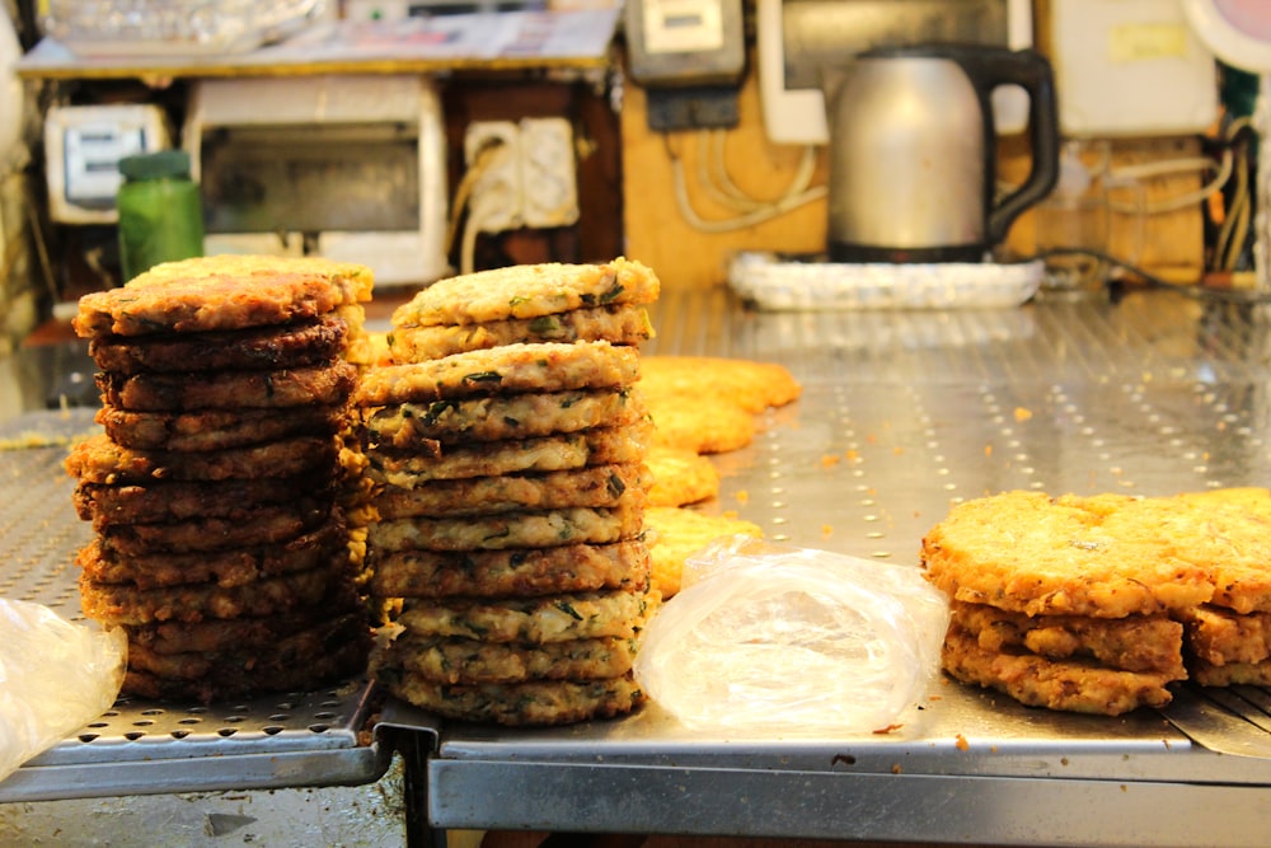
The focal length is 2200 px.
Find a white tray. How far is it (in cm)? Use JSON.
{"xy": [881, 285], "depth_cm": 210.9}
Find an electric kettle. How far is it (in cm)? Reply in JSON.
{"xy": [932, 151], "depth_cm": 211.9}
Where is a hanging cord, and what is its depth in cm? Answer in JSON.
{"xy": [737, 196], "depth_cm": 230.7}
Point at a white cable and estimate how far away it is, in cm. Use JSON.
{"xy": [740, 219], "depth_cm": 230.8}
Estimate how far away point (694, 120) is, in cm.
228.4
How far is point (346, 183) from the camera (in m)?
2.153
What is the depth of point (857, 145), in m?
2.140
